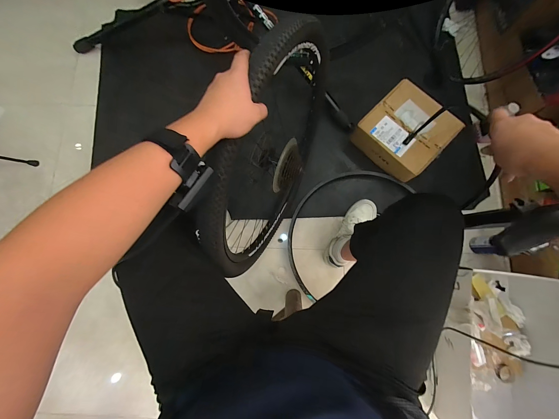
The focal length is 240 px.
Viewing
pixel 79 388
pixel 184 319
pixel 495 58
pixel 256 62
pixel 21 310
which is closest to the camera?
pixel 21 310

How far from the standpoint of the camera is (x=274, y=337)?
398mm

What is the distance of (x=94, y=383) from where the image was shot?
91.1cm

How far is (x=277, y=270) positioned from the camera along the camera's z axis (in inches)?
36.52

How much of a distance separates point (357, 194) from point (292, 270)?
0.39 m

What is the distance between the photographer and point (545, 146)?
0.915 feet

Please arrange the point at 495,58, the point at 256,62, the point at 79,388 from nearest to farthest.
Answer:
the point at 256,62, the point at 79,388, the point at 495,58

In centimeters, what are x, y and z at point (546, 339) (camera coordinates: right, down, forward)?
(84.7, 41.1, 76.8)

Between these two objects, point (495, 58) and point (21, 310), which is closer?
point (21, 310)

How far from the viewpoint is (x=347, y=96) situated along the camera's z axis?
99.4cm

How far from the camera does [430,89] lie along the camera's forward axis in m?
1.12

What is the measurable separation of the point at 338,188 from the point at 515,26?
0.89m

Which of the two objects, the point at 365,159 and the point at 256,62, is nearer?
the point at 256,62

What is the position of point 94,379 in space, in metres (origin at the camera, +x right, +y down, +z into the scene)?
(-0.699, 0.641, 0.912)

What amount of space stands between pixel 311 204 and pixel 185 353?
2.253 ft

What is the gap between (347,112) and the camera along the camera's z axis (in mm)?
1030

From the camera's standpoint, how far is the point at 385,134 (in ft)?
2.88

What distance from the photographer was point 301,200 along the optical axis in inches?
37.83

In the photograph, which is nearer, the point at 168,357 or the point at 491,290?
the point at 168,357

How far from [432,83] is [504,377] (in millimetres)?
1176

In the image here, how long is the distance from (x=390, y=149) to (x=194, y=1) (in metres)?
1.15

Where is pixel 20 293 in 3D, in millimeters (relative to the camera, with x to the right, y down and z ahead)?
(-178, 57, 166)

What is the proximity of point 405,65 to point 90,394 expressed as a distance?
186.8 cm
